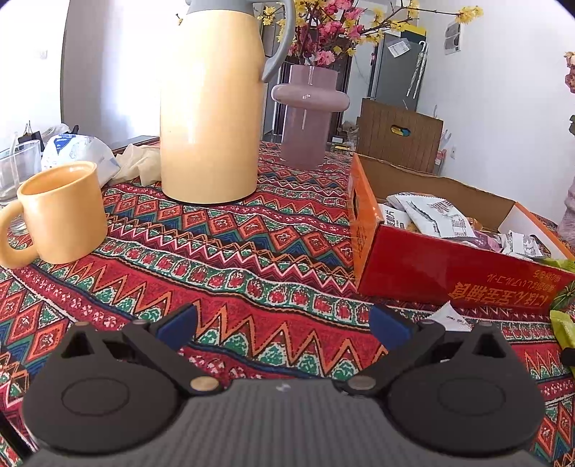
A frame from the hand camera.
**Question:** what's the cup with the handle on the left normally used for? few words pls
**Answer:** drinking beverages

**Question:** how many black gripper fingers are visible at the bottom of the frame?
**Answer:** There are two black gripper fingers.

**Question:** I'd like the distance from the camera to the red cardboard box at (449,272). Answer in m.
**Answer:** Roughly 0.188 m from the viewpoint.

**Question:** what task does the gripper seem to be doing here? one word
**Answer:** packing

